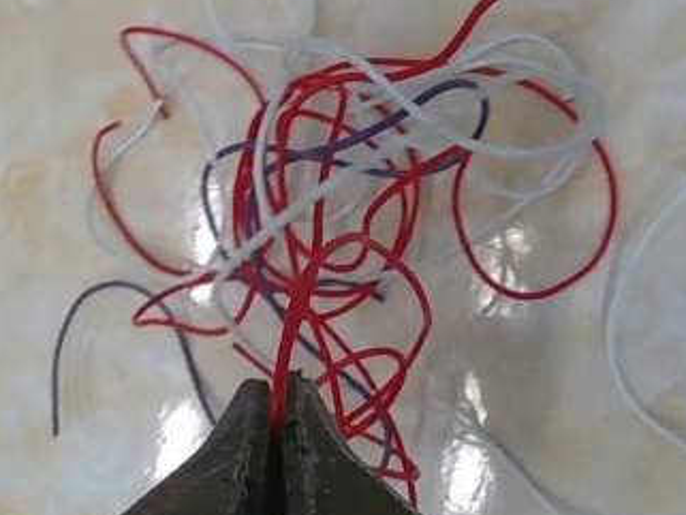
The spot at x=172, y=319 is how far from the camera?
(1) 5.0 inches
(2) 42.2 inches
(3) 20.7 inches
(4) 10.1 inches
4
The spot at x=469, y=9 is how far from the camera?
(1) 8.9 inches
(2) 4.8 inches
(3) 16.4 inches
1
The spot at x=665, y=154 is how far from the camera?
(1) 5.4 inches
(2) 8.2 inches
2
The spot at x=323, y=315 is how far from the camera?
(1) 17.7 inches
(2) 9.3 inches
2
The spot at x=479, y=349 is how far from the camera?
(1) 14.6 inches
(2) 40.4 inches
(3) 8.8 inches
(4) 24.3 inches
3
The spot at x=680, y=357 is how far from the camera?
(1) 17.3 inches
(2) 78.8 inches
(3) 37.0 inches
(4) 8.1 inches
4
Estimate depth: the spot at x=3, y=323.
(1) 11.0 inches
(2) 52.9 inches
(3) 5.0 inches
(4) 24.2 inches
1
